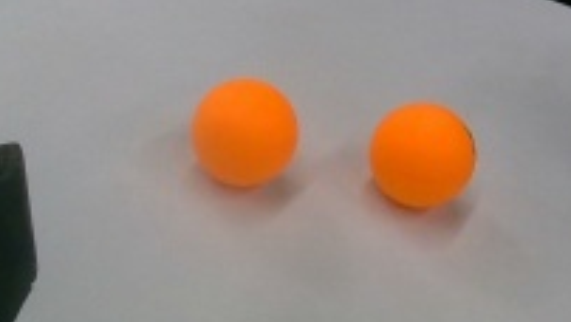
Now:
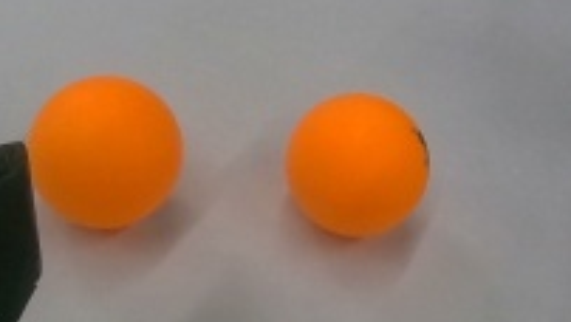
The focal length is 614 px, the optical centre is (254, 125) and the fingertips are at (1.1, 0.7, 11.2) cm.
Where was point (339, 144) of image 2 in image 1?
[410, 133]
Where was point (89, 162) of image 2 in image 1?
[237, 133]
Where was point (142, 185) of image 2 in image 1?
[269, 156]
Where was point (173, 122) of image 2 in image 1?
[293, 115]
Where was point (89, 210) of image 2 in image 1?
[230, 171]
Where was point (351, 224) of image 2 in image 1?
[416, 198]
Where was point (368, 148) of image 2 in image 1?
[431, 139]
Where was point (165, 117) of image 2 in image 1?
[288, 110]
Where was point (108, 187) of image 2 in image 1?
[250, 151]
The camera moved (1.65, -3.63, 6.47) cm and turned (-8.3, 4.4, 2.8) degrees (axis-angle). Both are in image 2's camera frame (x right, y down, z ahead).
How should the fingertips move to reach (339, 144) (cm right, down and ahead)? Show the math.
In image 1: (410, 133)
Lens distortion: small
Corrected for the turn = (410, 133) rotated by (8.3, -4.4, -2.8) degrees = (360, 38)
Disparity in y = 38 - 144 = -106 px
Pixels from centre = 38 - 125 = -87 px
Depth = (focal length · move down - pixels from centre · move ahead) / disparity = (614 · (-3.63) - (-87) · 6.47) / (-106) = (-2228.82 - (-562.89)) / (-106) = -1665.93 / (-106) = 15.7 cm
Right of the camera = (x - centre x) · depth / focal length = (339 - 254) · 15.7 / 614 = 2.2 cm
Down from the camera = (y - centre y) · depth / focal length = (144 - 125) · 15.7 / 614 = 0.5 cm
Offset = (right, down, depth) - fingertips = (2.2, 0.5, 15.7) - (1.1, 0.7, 11.2) = (1.1, -0.2, 4.5) cm
Between the fingers? no
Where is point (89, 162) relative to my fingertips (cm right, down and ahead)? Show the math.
In image 1: (237, 133)
Lens distortion: small
Corrected for the turn = (237, 133) rotated by (8.3, -4.4, -2.8) degrees = (187, 45)
Disparity in y = 45 - 162 = -117 px
Pixels from centre = 45 - 125 = -80 px
Depth = (focal length · move down - pixels from centre · move ahead) / disparity = (614 · (-3.63) - (-80) · 6.47) / (-117) = (-2228.82 - (-517.6)) / (-117) = -1711.22 / (-117) = 14.6 cm
Right of the camera = (x - centre x) · depth / focal length = (89 - 254) · 14.6 / 614 = -3.9 cm
Down from the camera = (y - centre y) · depth / focal length = (162 - 125) · 14.6 / 614 = 0.9 cm
Offset = (right, down, depth) - fingertips = (-3.9, 0.9, 14.6) - (1.1, 0.7, 11.2) = (-5.0, 0.2, 3.4) cm
Between the fingers? no
